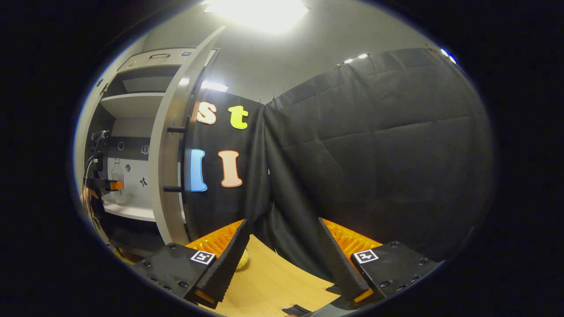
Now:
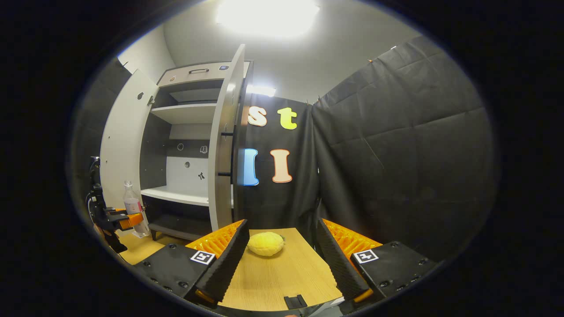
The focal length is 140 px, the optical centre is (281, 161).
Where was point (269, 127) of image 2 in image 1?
[218, 125]
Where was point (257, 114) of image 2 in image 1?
[206, 111]
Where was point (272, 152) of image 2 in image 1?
[220, 153]
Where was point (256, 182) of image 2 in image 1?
[204, 187]
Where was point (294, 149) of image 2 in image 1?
[244, 151]
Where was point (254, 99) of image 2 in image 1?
[205, 94]
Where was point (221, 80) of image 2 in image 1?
[177, 67]
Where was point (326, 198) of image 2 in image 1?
[280, 202]
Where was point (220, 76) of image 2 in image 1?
[178, 62]
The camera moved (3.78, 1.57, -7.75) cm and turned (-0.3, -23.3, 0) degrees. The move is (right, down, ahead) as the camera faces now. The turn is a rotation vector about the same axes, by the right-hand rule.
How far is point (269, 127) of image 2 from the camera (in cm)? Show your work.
Match in image 1: (218, 125)
Lens distortion: too large to triangulate
Depth by eye ~ 116.6 cm
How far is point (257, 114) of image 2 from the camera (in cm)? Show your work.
Match in image 1: (206, 111)
Lens distortion: too large to triangulate
Depth by eye ~ 113.7 cm
